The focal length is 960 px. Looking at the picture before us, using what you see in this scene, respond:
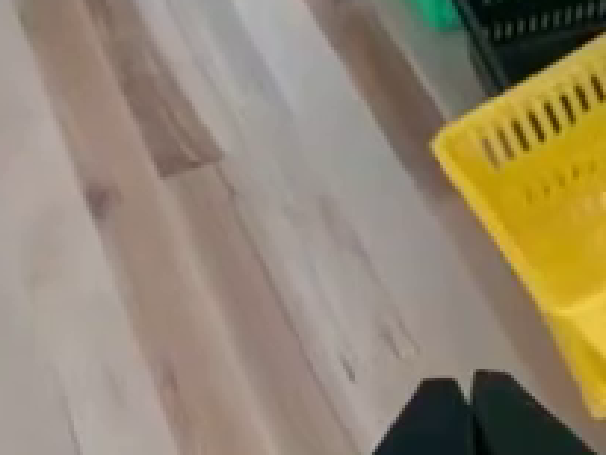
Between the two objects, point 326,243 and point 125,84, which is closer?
point 326,243

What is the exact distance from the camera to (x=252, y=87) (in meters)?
0.60

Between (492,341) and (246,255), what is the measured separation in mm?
143

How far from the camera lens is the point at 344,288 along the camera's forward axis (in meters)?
0.52

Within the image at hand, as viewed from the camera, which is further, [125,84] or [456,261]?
[125,84]

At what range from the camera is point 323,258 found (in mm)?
527

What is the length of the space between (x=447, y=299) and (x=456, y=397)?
16.35 inches

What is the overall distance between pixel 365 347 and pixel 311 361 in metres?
0.03

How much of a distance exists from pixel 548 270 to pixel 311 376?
139mm

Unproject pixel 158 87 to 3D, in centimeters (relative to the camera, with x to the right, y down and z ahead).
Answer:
(-9.0, -8.8, 60.8)

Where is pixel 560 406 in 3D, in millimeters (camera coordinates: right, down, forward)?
(129, 90, 468)

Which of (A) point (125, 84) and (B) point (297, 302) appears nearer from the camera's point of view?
(B) point (297, 302)

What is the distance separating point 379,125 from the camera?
0.58m

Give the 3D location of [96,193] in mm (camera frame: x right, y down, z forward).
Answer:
(-120, -20, 567)

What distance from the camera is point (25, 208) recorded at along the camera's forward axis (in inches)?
22.23

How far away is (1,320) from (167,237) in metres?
0.10

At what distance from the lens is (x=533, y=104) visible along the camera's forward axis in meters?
0.40

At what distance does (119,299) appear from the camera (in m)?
0.52

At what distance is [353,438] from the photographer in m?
0.47

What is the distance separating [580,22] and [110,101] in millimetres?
288

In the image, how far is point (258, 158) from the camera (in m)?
0.57
